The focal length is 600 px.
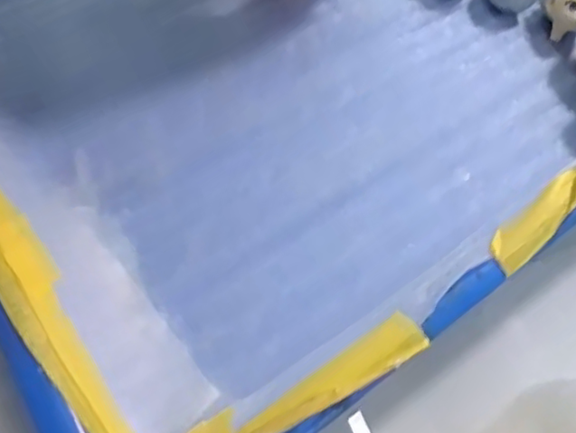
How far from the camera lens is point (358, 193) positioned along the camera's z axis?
8.59 inches

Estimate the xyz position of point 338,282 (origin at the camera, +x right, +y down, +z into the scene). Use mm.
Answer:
(17, 22, 207)

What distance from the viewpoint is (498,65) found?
0.25 meters

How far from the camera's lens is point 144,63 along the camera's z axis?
243mm

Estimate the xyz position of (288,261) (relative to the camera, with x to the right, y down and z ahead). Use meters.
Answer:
(0.000, 0.015, 0.209)

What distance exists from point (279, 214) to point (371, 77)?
0.233 feet

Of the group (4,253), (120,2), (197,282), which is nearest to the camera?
(4,253)

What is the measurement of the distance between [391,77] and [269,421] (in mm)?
144

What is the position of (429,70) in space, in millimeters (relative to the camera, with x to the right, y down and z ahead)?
(59, -61, 245)

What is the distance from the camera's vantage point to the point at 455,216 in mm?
220

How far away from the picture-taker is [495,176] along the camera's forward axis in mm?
228

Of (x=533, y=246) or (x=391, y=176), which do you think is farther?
(x=391, y=176)

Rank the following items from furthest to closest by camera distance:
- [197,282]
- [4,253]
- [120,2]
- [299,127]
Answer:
1. [120,2]
2. [299,127]
3. [197,282]
4. [4,253]

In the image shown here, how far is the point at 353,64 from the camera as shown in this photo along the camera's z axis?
0.794 feet

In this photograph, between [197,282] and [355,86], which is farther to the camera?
[355,86]

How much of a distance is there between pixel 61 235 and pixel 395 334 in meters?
0.12

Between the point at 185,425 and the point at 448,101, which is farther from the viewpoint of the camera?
the point at 448,101

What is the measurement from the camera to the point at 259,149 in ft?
0.74

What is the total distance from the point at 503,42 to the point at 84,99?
0.591 ft

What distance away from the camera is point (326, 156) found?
22.4 centimetres

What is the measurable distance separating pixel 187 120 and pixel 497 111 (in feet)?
0.41

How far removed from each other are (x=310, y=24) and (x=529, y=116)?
0.323 ft

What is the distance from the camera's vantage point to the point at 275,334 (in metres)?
0.20
